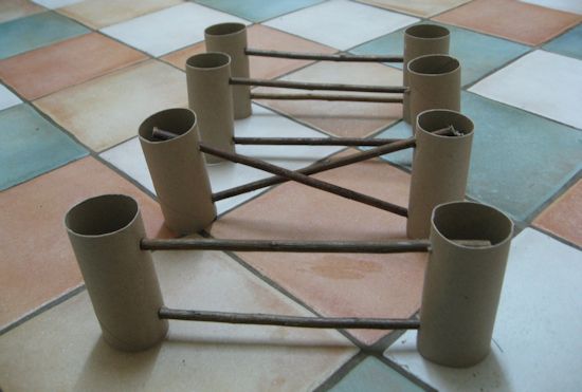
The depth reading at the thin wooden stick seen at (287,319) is 0.58 metres.
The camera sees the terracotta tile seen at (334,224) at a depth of 0.70 metres.
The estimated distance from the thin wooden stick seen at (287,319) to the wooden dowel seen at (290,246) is 0.05 metres.
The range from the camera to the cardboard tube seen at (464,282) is 0.53 metres.
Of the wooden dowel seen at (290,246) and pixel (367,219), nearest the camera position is the wooden dowel seen at (290,246).
